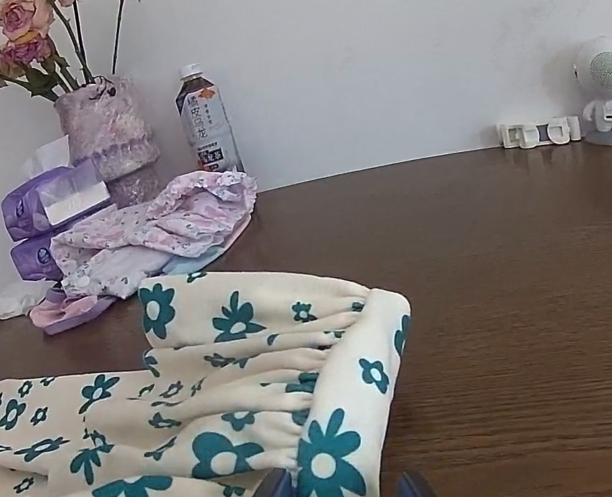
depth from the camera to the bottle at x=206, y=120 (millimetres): 718
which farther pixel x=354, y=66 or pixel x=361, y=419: pixel x=354, y=66
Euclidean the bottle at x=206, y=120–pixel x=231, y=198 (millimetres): 172
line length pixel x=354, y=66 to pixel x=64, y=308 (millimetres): 470
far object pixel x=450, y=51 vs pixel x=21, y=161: pixel x=21, y=161
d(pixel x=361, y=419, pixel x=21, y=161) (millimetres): 970
